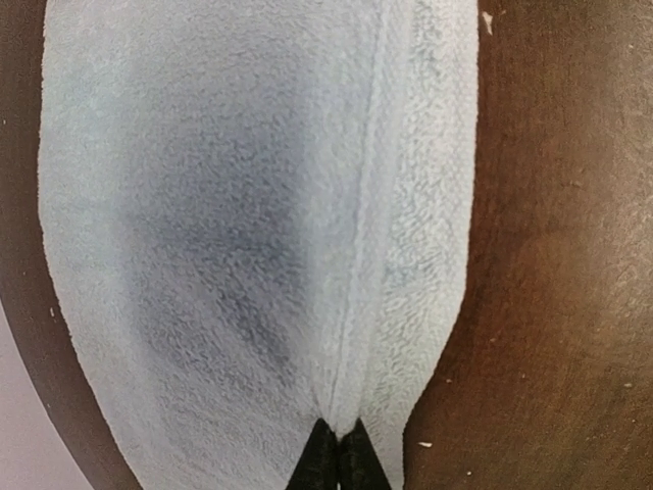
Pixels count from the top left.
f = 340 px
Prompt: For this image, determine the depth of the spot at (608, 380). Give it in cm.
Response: Approximately 7.3 cm.

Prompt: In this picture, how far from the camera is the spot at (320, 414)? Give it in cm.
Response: 9.2 cm.

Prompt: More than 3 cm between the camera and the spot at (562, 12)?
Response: Yes.

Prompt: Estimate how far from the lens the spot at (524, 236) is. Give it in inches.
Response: The depth is 2.8 in.

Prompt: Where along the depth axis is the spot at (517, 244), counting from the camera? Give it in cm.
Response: Roughly 7.3 cm.

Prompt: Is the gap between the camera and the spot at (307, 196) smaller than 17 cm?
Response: Yes.

